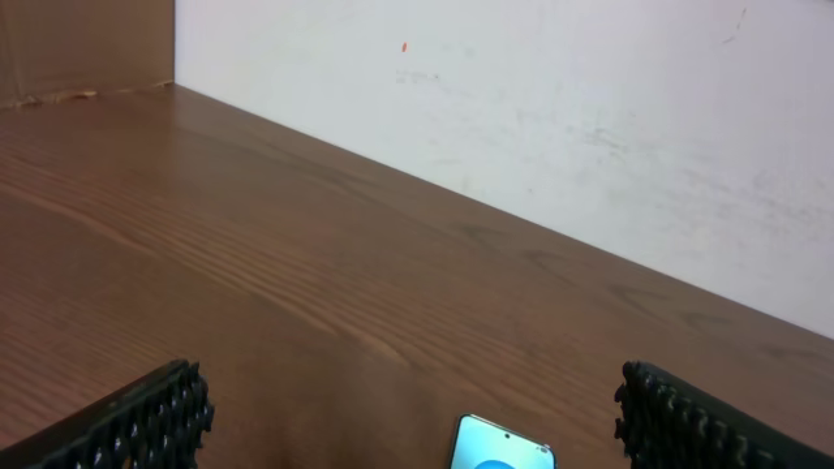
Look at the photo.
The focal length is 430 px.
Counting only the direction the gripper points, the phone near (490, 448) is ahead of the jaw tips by 11 cm.
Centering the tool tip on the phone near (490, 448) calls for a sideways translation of 5 cm right.
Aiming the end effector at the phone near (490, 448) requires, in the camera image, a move down.
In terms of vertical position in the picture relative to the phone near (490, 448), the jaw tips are further up.
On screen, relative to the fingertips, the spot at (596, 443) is lower.
